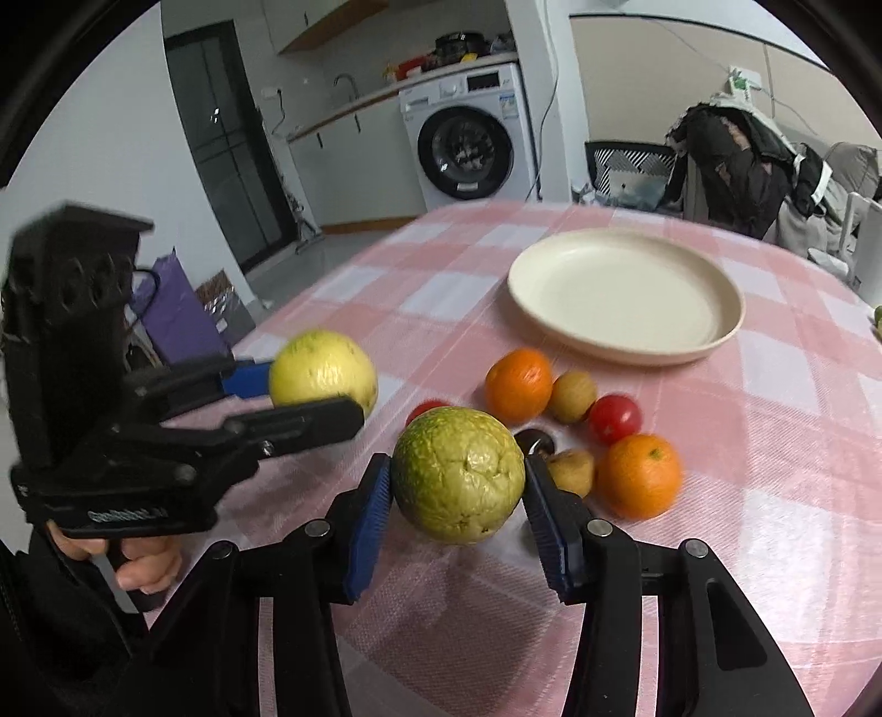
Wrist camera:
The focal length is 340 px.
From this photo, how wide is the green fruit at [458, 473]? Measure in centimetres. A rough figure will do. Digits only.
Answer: 4
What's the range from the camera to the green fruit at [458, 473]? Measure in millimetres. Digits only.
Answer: 91
